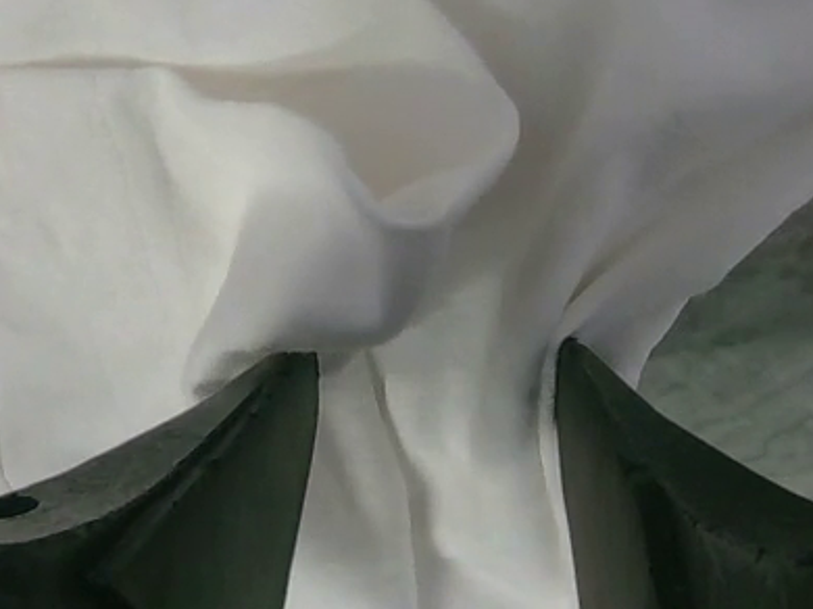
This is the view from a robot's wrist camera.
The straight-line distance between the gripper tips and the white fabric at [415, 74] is 5.2 centimetres.
